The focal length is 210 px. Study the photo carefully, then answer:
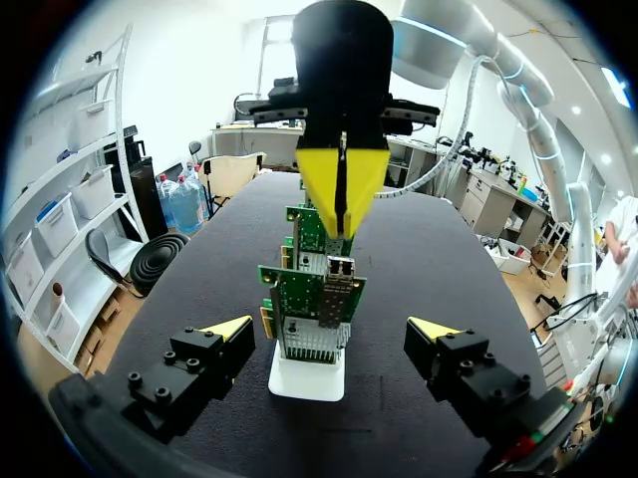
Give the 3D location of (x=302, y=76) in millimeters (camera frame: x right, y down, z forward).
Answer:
(-19, -121, 115)

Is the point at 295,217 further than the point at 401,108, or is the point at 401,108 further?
the point at 295,217

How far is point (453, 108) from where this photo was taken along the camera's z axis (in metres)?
2.106

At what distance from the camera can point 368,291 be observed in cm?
30.8

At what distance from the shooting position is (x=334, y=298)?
117 millimetres

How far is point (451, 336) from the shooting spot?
71 mm

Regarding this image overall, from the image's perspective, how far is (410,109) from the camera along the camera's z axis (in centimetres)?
12.0

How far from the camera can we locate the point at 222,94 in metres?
2.079

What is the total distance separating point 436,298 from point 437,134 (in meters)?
3.005

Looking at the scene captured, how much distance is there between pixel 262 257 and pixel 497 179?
253.3cm

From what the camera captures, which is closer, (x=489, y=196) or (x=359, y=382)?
(x=359, y=382)

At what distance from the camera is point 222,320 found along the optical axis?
0.768 feet

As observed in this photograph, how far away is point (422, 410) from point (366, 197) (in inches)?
9.34

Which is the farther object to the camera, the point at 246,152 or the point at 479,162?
the point at 246,152

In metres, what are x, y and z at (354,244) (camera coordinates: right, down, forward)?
(0.049, 0.002, 0.400)

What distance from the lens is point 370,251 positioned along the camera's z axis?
1.281 ft

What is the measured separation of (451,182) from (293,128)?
1.945 metres

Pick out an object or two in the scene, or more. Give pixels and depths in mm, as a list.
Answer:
- metal network port (336, 270): 111 mm
